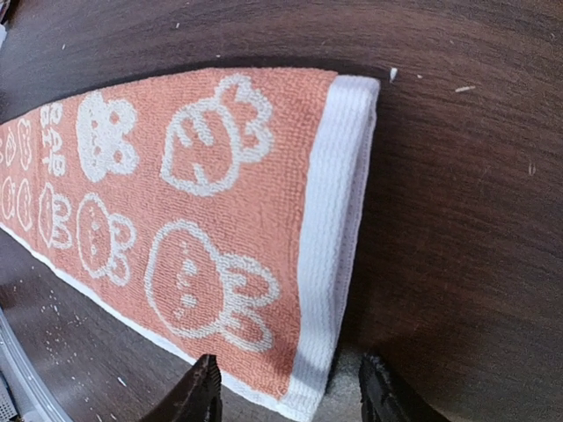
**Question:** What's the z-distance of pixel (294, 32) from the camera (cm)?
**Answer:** 10 cm

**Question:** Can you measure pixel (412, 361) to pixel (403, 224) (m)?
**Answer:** 0.05 m

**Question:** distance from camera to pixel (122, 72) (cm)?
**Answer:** 14 cm

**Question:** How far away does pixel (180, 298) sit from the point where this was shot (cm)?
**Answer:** 12 cm

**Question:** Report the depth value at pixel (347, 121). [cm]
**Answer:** 8 cm

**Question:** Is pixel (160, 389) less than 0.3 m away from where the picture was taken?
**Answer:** Yes

